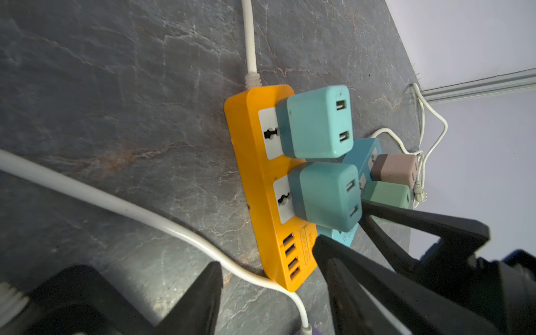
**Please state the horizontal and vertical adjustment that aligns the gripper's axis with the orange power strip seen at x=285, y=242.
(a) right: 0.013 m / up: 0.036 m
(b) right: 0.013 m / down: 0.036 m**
b

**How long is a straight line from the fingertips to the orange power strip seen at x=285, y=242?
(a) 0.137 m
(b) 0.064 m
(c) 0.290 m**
b

